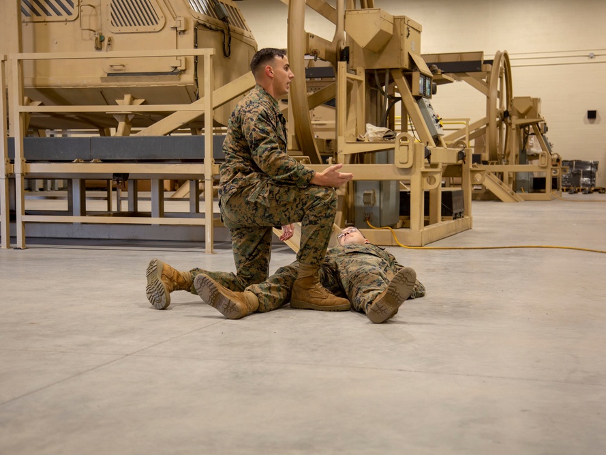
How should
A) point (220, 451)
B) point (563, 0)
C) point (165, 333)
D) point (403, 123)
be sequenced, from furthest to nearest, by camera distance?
point (563, 0) → point (403, 123) → point (165, 333) → point (220, 451)

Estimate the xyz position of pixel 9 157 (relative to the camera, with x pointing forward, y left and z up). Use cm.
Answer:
(603, 239, 57)

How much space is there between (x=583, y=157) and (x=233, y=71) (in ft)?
49.6

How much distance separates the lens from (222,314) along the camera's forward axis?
3.26 m

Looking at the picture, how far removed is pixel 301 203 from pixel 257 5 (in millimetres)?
19073

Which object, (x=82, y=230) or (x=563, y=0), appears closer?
(x=82, y=230)

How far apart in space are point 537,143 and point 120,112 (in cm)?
1483

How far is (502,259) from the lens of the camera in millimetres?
5313

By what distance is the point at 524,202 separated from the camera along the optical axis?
14.2 metres

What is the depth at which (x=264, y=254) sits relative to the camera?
3541 millimetres

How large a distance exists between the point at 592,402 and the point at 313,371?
0.82 metres

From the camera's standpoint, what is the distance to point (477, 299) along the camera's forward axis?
3657mm

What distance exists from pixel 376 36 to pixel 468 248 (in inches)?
81.5

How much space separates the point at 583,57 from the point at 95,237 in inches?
644

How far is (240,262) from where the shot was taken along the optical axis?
3513 mm

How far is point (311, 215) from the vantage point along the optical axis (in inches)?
129

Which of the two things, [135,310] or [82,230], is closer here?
[135,310]

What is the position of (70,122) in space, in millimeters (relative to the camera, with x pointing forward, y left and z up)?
(7851, 2472, 1116)

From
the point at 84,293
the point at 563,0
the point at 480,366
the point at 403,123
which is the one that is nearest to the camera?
the point at 480,366

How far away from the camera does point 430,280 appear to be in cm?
429

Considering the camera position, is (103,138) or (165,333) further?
(103,138)

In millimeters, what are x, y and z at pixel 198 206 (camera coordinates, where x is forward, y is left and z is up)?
(8060, 1148, 231)

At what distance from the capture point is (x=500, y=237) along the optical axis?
23.1 ft
